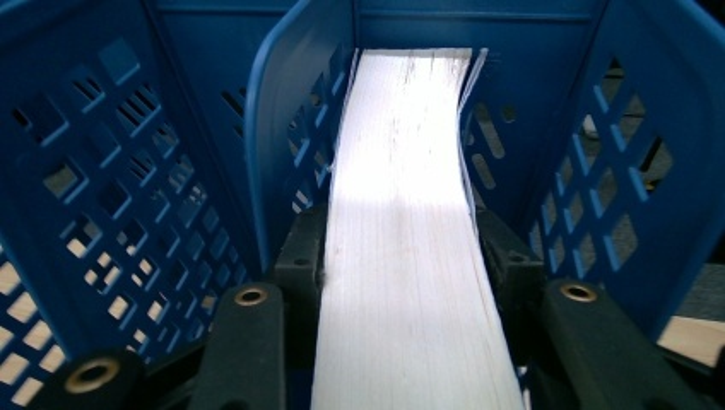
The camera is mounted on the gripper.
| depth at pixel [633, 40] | 0.103 meters |
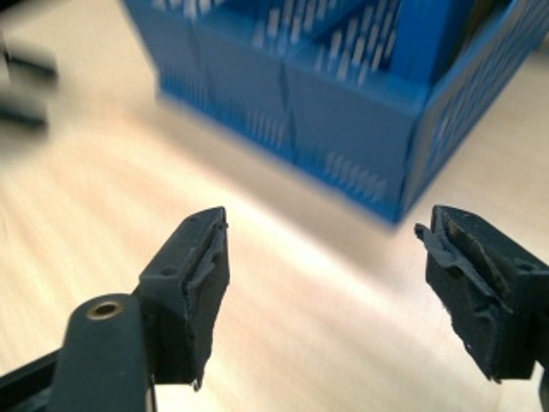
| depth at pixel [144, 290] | 0.071 meters |
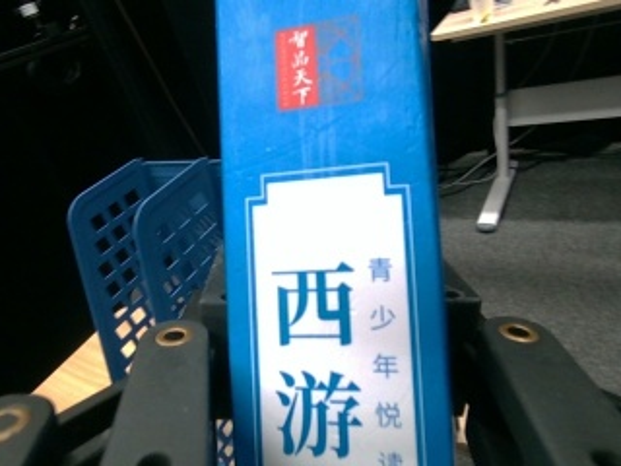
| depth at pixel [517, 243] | 1.590 meters |
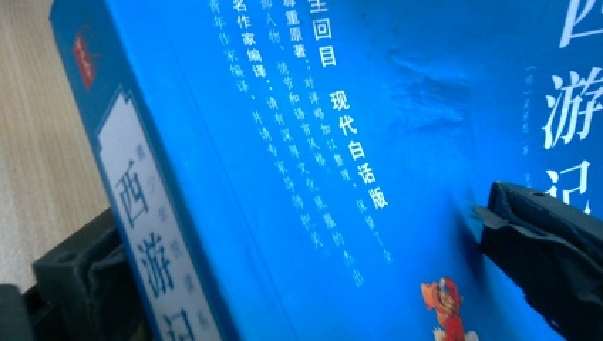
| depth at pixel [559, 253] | 0.062 meters |
